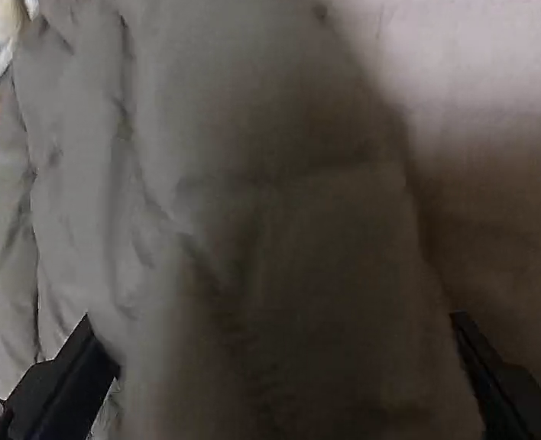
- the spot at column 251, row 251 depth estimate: 8.6 cm
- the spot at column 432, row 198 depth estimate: 14.6 cm
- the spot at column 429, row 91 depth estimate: 15.0 cm
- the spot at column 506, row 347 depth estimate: 12.0 cm
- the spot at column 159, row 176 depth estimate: 9.8 cm
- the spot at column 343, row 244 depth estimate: 8.5 cm
